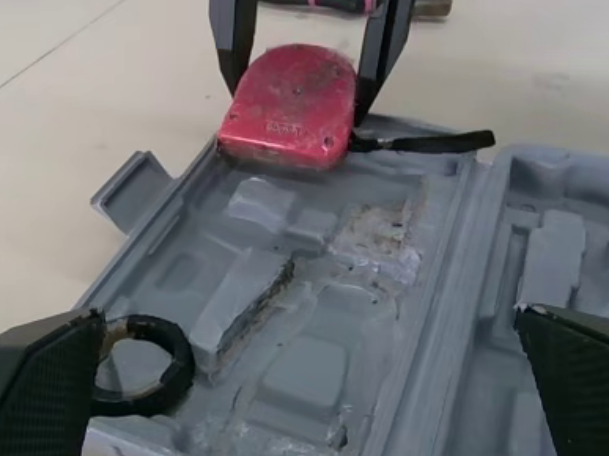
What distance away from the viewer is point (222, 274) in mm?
252

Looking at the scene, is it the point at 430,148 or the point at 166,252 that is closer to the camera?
the point at 166,252

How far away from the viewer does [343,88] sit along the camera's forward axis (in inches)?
11.42

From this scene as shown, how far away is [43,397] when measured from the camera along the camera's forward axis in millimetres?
73

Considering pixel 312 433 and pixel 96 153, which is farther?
pixel 96 153

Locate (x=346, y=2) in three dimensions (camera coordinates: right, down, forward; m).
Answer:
(0.029, -0.162, 0.461)

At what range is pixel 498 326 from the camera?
0.224m

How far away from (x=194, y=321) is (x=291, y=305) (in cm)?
3.8

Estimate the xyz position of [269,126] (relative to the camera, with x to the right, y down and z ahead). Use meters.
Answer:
(-0.016, -0.045, 0.282)

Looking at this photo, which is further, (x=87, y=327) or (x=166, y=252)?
(x=166, y=252)

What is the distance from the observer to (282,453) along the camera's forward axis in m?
0.193

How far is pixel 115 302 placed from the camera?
23.2 cm

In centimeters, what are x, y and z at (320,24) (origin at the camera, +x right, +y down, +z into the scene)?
(1.0, -14.3, 45.1)

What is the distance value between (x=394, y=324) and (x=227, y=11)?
0.545 ft

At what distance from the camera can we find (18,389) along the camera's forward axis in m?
0.066

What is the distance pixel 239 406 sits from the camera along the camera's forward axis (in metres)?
0.206

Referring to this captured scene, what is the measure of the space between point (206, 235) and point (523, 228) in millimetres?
133

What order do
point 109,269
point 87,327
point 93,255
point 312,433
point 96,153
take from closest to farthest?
1. point 87,327
2. point 312,433
3. point 109,269
4. point 93,255
5. point 96,153

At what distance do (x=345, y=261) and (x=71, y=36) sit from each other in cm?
30.7

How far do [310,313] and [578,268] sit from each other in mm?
101

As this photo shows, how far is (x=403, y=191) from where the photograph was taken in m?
0.290

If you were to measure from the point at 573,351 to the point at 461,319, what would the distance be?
5.13 inches

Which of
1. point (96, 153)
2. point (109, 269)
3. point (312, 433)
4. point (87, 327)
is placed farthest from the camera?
point (96, 153)
